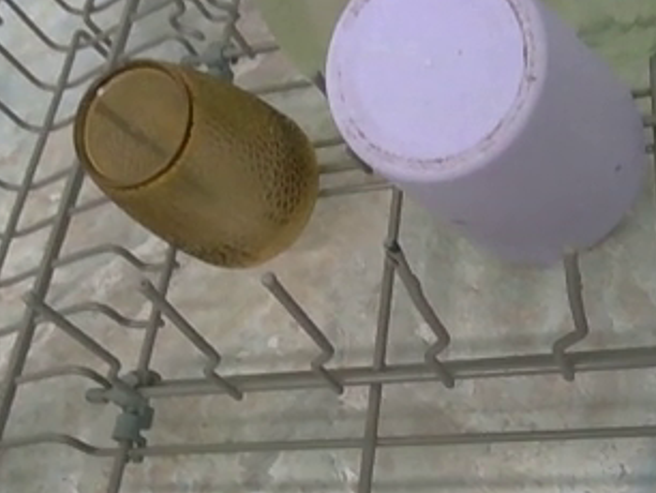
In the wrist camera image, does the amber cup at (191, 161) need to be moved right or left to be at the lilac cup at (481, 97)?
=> right
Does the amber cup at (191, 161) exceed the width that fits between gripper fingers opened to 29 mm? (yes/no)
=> Yes
